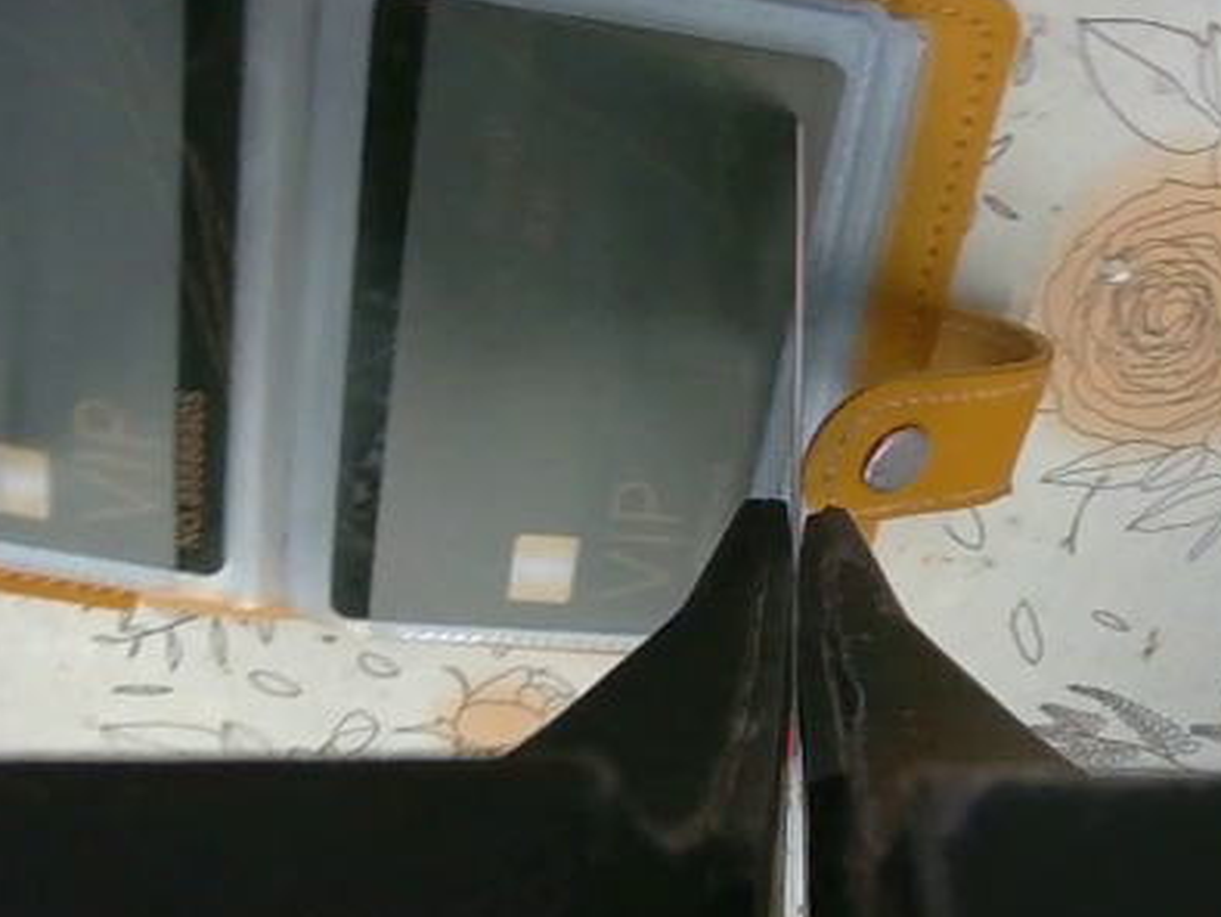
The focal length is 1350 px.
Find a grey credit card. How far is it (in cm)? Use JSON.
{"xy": [577, 181], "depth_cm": 15.8}
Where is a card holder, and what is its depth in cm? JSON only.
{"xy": [57, 94], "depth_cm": 14.8}
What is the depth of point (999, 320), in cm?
18.5
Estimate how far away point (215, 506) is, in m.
0.17
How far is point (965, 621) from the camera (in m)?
0.21
